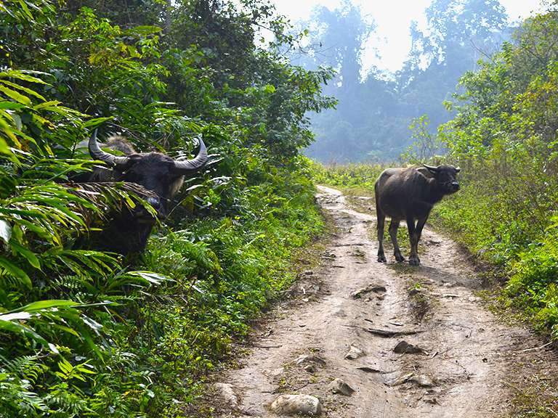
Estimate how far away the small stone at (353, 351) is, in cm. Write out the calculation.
Opposite edges: (344, 355), (364, 355)
Actual size ≈ 19.0 cm
Size in pixels = 364 - 344 = 20 px
Focal length ≈ 500 px
Distance = focal length · actual size / size in pixels = 500 · 19.0 / 20 = 475.0 cm
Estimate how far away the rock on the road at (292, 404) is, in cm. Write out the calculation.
Opposite edges: (270, 404), (321, 406)
Actual size ≈ 37.3 cm
Size in pixels = √((321 - 270)² + (406 - 404)²) = 51 px
Distance = focal length · actual size / size in pixels = 500 · 37.3 / 51 = 365.7 cm
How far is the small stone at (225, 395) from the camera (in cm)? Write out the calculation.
Opposite edges: (221, 382), (236, 408)
Actual size ≈ 22.9 cm
Size in pixels = √((236 - 221)² + (408 - 382)²) = 30 px
Distance = focal length · actual size / size in pixels = 500 · 22.9 / 30 = 381.7 cm
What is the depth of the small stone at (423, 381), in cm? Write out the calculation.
Opposite edges: (408, 379), (434, 384)
Actual size ≈ 22.4 cm
Size in pixels = √((434 - 408)² + (384 - 379)²) = 26 px
Distance = focal length · actual size / size in pixels = 500 · 22.4 / 26 = 430.8 cm
